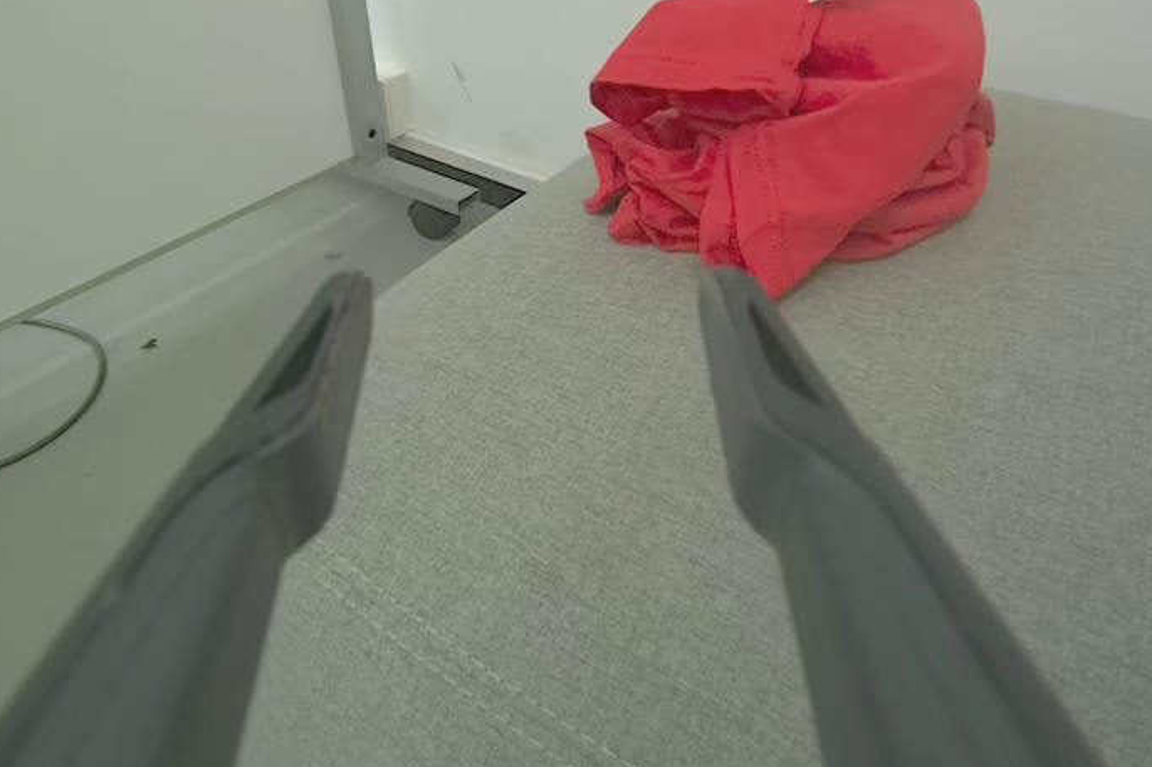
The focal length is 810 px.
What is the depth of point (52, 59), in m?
0.73
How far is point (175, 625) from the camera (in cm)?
6.2
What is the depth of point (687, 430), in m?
0.28
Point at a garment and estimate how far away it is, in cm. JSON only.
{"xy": [790, 141], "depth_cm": 32.7}
